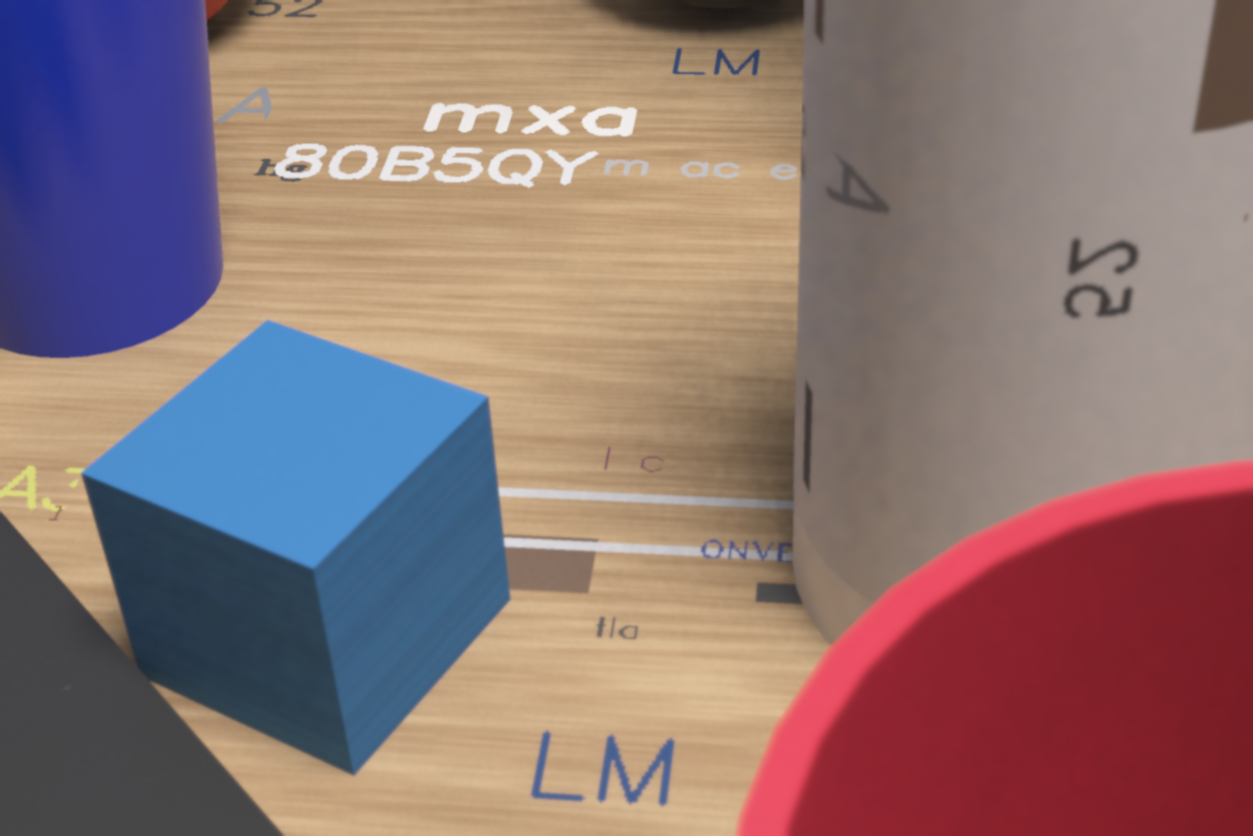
Determine whether the point at <11, 102> or the cube near <304, 539> is closer to the camera.
The cube near <304, 539>
Which sits further from the lens, the point at <984, 417> or the point at <423, 122>?
The point at <423, 122>
Find the distance between the point at <188, 396> and the camera. Use centimetres. No need to be exact.
Around 26 cm
Could you estimate how far the point at <1215, 360> is from the camera? Use centimetres. No need to be exact.
Around 22 cm
How far away from the viewer does the point at <262, 309> sit? Use centimetres. No need to be exact.
Around 35 cm
Please give distance of the cube near <304, 539> from the point at <188, 396>. Use centimetres. No need to be exact.
Around 4 cm
